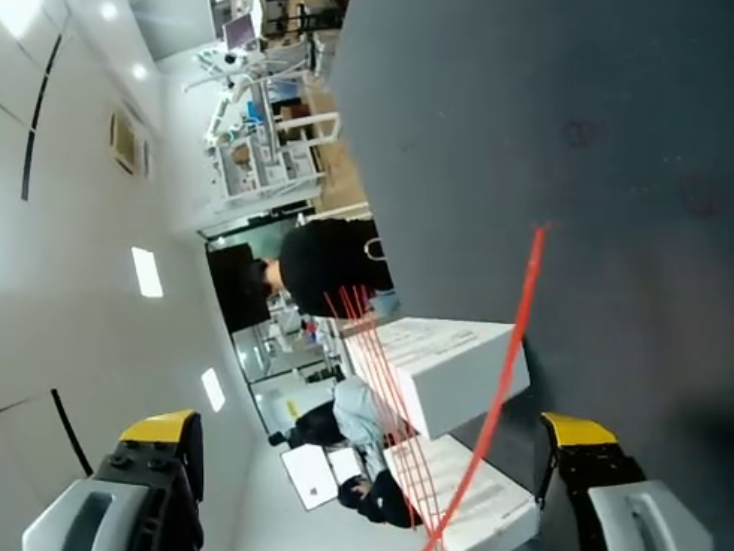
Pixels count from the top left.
1. distance from camera to pixel 109,399? Give it in cm. Roughly is fine. Don't use digits.
One hundred seventy-five centimetres
2. Less than 17 centimetres from the camera: is that where pixel 420,188 is?
No
3. Depth estimate for pixel 171,55, please. Give it in cm. Roughly is fine. Don't use digits.
Three hundred ninety-two centimetres
4. I want to know how far pixel 567,212 is from the camera. Give it in cm. Roughly is fine. Don't use digits.
Seventeen centimetres
5. Which of these is closer to the viewer: pixel 108,202 or pixel 205,388?
Pixel 108,202
